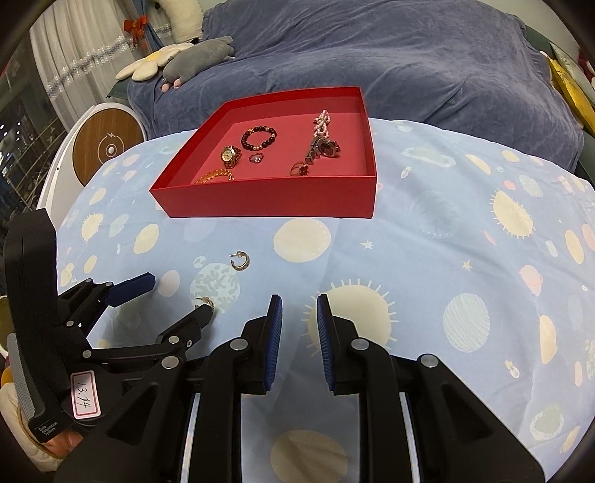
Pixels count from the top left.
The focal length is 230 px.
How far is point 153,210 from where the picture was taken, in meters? 0.277 meters.
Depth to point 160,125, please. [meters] 0.936 meters.
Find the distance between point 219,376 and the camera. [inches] 2.4 inches.
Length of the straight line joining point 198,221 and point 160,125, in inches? 43.1 inches.
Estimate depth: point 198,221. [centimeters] 24.3 centimeters.
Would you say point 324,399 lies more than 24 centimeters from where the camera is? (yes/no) No.
